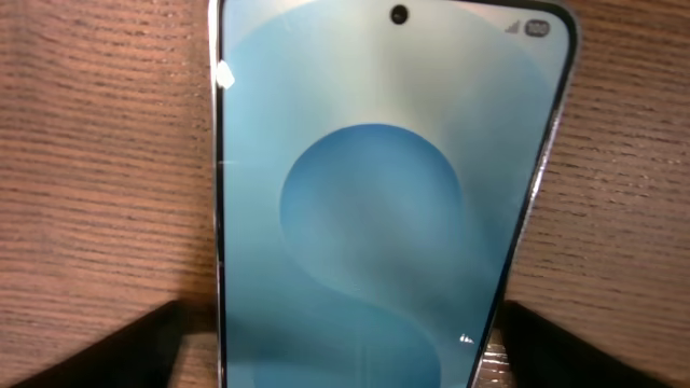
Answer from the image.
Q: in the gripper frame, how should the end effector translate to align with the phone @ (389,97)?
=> right: 1.0 cm / up: 5.8 cm
